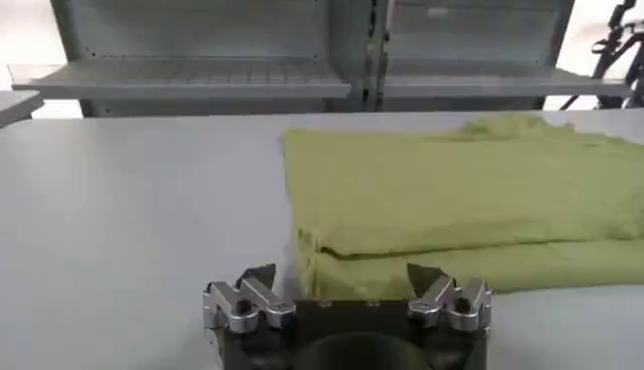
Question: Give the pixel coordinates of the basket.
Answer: I can't tell, because I don't see any basket.

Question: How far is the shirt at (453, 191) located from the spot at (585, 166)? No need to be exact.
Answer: ~21 cm

